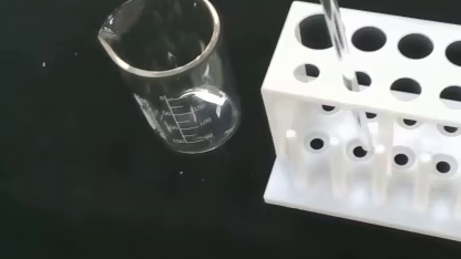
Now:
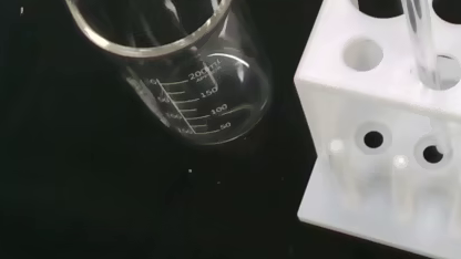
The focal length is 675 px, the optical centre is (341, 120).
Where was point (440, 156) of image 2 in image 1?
[365, 152]
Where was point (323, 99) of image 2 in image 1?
[280, 108]
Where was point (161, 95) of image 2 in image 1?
[165, 109]
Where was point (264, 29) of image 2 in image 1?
[233, 71]
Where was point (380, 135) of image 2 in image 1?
[322, 141]
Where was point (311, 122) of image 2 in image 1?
[272, 124]
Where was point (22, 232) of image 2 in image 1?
[54, 223]
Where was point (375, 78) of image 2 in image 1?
[314, 86]
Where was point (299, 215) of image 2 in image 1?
[265, 197]
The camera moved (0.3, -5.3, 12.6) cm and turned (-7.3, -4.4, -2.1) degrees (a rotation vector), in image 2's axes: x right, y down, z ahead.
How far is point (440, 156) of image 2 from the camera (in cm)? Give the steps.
In image 1: (365, 152)
Lens distortion: small
Without the rotation = (365, 152) rotated by (7.3, 4.4, 2.1) degrees = (418, 68)
Disparity in y = 68 - 156 = -88 px
Pixels from centre = 68 - 120 = -52 px
Depth = (focal length * move down - pixels from centre * move ahead) / disparity = (675 * (-5.3) - (-52) * 12.6) / (-88) = (-3577.5 - (-655.2)) / (-88) = -2922.3 / (-88) = 33.2 cm
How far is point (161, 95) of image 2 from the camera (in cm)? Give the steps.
In image 1: (165, 109)
Lens distortion: small
Without the rotation = (165, 109) rotated by (7.3, 4.4, 2.1) degrees = (220, 18)
Disparity in y = 18 - 95 = -77 px
Pixels from centre = 18 - 120 = -102 px
Depth = (focal length * move down - pixels from centre * move ahead) / disparity = (675 * (-5.3) - (-102) * 12.6) / (-77) = (-3577.5 - (-1285.2)) / (-77) = -2292.3 / (-77) = 29.8 cm
